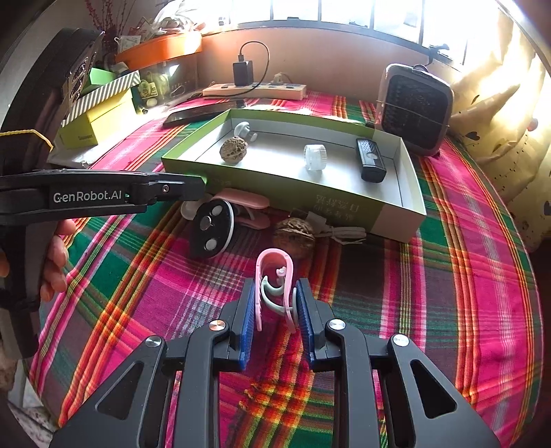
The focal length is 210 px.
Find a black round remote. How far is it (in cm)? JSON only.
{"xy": [212, 229], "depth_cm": 14.7}
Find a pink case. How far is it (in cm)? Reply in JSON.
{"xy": [245, 202], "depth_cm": 15.4}
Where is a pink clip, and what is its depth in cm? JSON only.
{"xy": [289, 278], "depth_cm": 11.4}
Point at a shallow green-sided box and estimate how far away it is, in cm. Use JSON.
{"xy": [410, 193], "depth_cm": 16.8}
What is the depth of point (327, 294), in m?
0.13
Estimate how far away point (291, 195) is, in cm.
16.2
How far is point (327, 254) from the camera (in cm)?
15.4
